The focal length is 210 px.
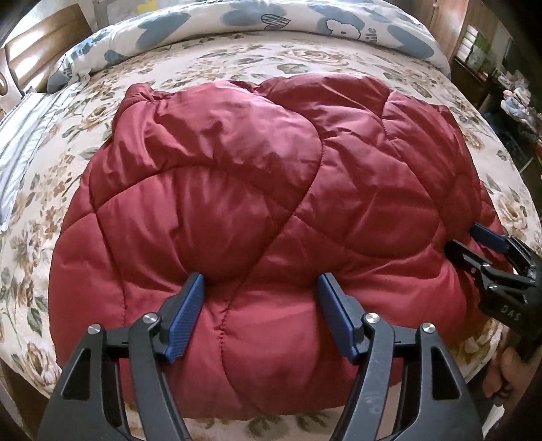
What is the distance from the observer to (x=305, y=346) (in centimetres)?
8.8

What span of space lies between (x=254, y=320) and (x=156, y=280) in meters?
0.06

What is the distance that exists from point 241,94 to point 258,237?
0.13 m

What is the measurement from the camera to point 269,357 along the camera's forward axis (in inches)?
3.37

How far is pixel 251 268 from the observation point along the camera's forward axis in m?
0.11

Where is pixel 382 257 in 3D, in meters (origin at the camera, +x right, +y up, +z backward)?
(0.072, -0.021, -0.107)

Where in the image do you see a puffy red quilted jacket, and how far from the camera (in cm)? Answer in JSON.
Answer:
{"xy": [236, 189], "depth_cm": 11.6}

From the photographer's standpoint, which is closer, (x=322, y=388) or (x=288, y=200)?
(x=322, y=388)

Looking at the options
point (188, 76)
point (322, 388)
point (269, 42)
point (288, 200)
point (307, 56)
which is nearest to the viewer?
point (322, 388)

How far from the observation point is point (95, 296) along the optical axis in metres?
0.09

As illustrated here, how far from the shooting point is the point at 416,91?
375 millimetres

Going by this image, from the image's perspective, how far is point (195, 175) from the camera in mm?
121

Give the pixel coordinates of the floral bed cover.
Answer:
(44, 189)

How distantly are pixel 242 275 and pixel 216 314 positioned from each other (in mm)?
26

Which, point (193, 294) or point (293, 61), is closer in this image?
point (193, 294)

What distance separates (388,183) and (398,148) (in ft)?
0.15

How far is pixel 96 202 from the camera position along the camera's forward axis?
0.12 meters

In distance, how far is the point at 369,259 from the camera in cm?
10.8

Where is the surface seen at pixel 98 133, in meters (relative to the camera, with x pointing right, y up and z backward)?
(-0.330, 0.179, -0.302)
